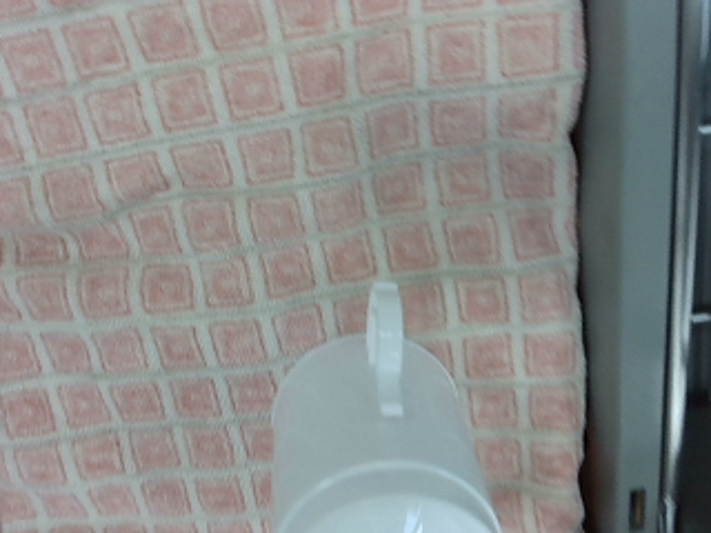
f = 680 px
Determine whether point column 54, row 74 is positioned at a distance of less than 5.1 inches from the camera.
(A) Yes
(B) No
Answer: B
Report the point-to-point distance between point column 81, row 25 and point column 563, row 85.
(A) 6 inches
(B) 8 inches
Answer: A
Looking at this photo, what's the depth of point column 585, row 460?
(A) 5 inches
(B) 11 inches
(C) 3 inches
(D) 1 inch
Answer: B
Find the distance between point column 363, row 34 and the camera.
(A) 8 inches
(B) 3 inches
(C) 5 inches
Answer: A
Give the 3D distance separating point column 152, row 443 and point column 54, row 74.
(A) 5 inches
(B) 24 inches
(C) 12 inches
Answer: A
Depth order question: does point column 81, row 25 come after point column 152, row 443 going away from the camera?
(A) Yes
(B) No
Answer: B
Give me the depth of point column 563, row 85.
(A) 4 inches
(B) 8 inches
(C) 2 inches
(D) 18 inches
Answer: B
